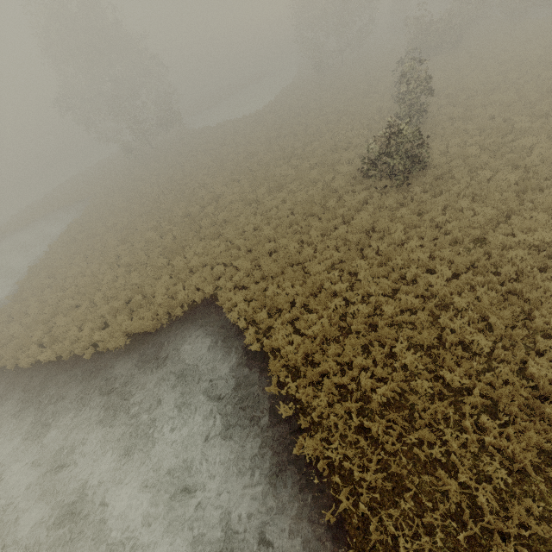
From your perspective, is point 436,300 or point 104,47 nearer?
point 436,300

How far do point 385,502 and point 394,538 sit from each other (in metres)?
0.57

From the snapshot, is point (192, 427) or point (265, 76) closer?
point (192, 427)

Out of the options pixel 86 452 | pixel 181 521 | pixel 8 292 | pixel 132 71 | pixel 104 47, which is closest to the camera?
pixel 181 521

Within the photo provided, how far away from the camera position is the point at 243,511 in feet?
22.4

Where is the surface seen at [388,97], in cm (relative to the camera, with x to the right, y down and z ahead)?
(970, -1542, 2378)

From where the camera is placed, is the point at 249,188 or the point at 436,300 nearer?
the point at 436,300

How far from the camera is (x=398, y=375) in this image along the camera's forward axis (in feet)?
25.2

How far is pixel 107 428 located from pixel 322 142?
873 inches

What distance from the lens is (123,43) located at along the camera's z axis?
3400 cm

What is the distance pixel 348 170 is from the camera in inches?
657

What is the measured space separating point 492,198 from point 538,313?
17.6 ft

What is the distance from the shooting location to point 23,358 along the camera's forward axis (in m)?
13.8

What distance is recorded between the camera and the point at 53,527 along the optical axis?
26.6 ft

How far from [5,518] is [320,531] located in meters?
10.2

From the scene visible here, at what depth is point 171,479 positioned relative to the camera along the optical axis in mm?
7961

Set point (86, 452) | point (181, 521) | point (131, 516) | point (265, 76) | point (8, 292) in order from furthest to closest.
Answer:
point (265, 76) > point (8, 292) > point (86, 452) > point (131, 516) > point (181, 521)

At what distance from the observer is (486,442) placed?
596cm

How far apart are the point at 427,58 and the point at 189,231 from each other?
3222cm
